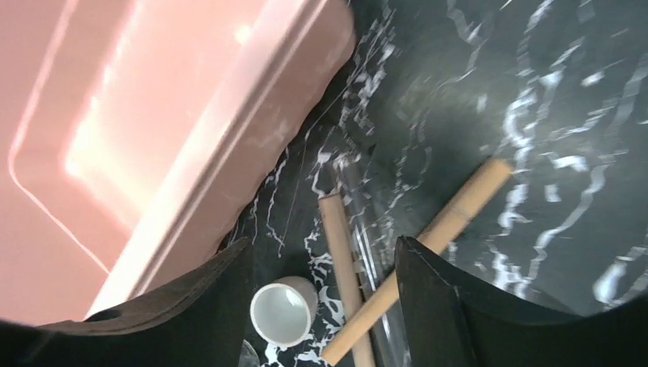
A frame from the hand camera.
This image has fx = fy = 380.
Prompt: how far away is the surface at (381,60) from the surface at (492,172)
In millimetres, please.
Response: The surface at (492,172) and the surface at (381,60) are 99 millimetres apart.

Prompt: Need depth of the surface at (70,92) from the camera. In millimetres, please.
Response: The surface at (70,92) has a depth from the camera of 317 millimetres.

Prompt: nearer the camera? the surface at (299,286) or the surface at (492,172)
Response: Measured from the camera, the closer of the surface at (299,286) and the surface at (492,172) is the surface at (492,172).

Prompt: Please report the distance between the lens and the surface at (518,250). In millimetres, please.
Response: Judging by eye, the surface at (518,250) is 237 millimetres from the camera.

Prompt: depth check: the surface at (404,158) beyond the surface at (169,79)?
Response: nope

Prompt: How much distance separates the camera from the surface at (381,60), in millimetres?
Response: The surface at (381,60) lies at roughly 247 millimetres from the camera.

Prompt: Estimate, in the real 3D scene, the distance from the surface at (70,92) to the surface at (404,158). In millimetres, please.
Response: The distance separating the surface at (70,92) and the surface at (404,158) is roughly 277 millimetres.

